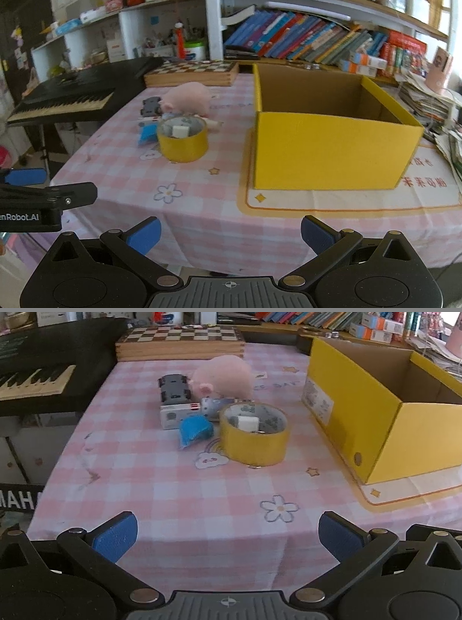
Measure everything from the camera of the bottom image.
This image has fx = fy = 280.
Question: the dark toy car seen at x=173, y=387 how wide
Answer in a sentence.
Answer: For the dark toy car seen at x=173, y=387, the width is 42 mm.

Question: How far away from the viewer does the open yellow cardboard box seen at x=394, y=407 sit? Answer in a sentence.
Answer: The range from the camera to the open yellow cardboard box seen at x=394, y=407 is 256 mm.

Question: Need the farther of the dark toy car seen at x=173, y=387 and the pink checked tablecloth seen at x=162, y=482 from the camera. Answer in a sentence.
Answer: Between the dark toy car seen at x=173, y=387 and the pink checked tablecloth seen at x=162, y=482, the more distant from the lens is the dark toy car.

